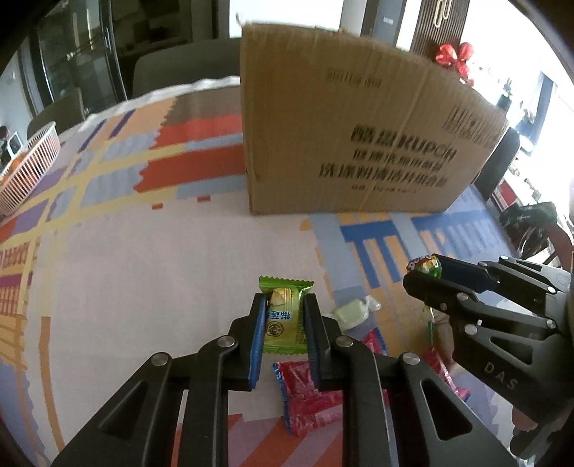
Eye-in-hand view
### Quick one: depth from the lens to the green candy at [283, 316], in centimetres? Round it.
11cm.

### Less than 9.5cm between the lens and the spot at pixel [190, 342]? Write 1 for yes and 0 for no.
0

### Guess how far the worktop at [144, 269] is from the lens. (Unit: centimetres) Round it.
15cm.

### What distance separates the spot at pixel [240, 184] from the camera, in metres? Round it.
0.21m.

